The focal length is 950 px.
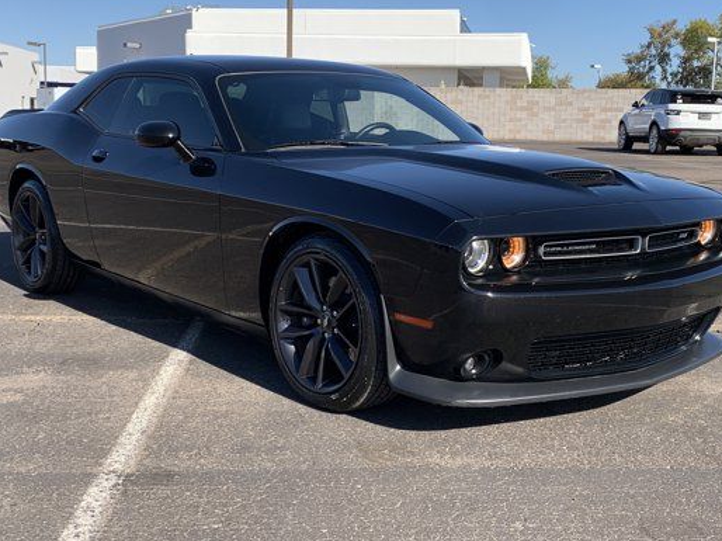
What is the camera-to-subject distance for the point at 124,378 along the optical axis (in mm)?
4276

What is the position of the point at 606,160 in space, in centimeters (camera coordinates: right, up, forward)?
(512, 229, 1992)

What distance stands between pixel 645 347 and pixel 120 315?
307cm

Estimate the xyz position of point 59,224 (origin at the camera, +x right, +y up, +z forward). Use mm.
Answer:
(-1757, 270, 5547)

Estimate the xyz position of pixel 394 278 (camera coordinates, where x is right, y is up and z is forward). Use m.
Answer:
(0.12, -0.03, 3.40)

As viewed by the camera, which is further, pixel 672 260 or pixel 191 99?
pixel 191 99

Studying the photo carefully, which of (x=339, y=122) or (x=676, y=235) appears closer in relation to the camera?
(x=676, y=235)

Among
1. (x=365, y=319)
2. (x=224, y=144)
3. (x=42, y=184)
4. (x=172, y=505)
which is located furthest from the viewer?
(x=42, y=184)

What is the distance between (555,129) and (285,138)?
119ft

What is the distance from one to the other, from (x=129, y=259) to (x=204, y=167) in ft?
2.87

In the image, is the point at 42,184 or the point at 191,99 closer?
the point at 191,99

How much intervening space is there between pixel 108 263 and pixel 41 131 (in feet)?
3.94

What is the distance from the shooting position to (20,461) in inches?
129

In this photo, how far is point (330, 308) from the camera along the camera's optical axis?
3.74 metres

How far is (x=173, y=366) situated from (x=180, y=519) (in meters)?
1.69

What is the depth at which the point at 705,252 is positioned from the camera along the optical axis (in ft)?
12.7

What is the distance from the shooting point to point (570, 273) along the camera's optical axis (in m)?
3.39

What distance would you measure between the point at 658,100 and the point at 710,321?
2054cm

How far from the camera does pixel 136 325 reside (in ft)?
17.3

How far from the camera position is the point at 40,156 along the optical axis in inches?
225

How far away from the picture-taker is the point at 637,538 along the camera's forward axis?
9.09 ft

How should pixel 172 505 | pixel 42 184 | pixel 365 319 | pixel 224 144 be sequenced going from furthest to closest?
1. pixel 42 184
2. pixel 224 144
3. pixel 365 319
4. pixel 172 505

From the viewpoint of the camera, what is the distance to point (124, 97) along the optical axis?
17.2 feet
